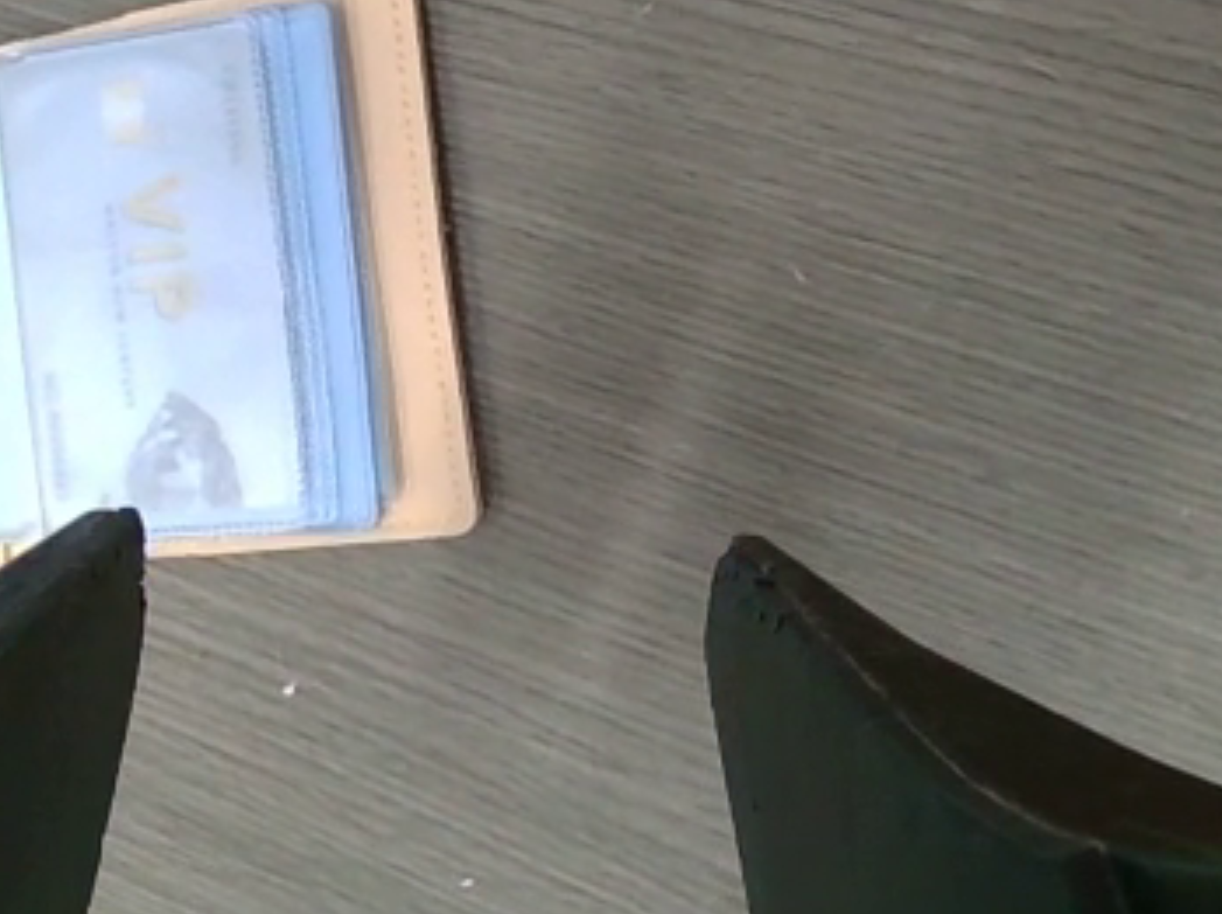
Operator: If the gripper is at the image centre, which way, right or left, must it move in the image to get away from the pale VIP credit card seen at x=138, y=148?
Robot: right
Operator: Suppose two copies of the pale VIP credit card seen at x=138, y=148 slid sideways at the same speed in opposite directions. Which way, right or left, is the one that exits the photo first going?
Robot: left
